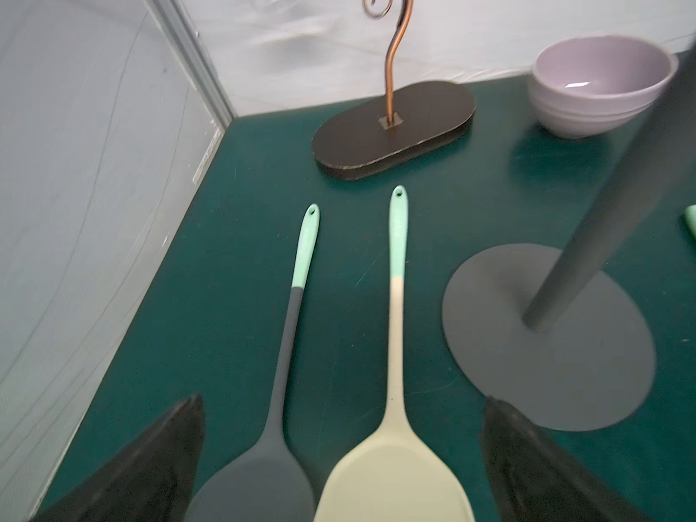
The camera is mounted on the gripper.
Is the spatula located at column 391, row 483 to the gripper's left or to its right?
right
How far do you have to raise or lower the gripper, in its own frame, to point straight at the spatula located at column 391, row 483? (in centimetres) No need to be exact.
12 cm down
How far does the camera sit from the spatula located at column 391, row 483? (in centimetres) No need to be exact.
18 cm
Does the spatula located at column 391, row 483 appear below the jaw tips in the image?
yes
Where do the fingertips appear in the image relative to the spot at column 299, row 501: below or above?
above
